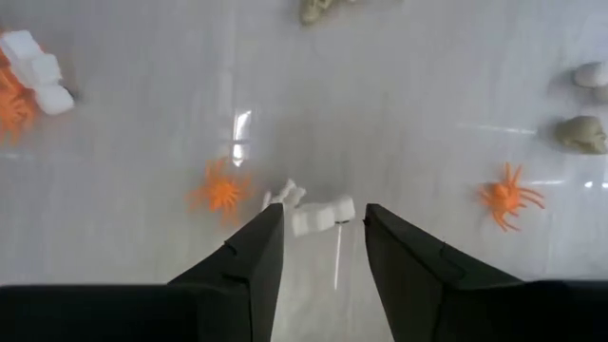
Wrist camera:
### Supposing the image were spun a quarter turn four times, would the white bone-shaped trinket lie to the left or right of the tan skull?
left

### If the tan skull and the orange spider traded places, would the orange spider then be on the left or right of the tan skull in the photo?
right

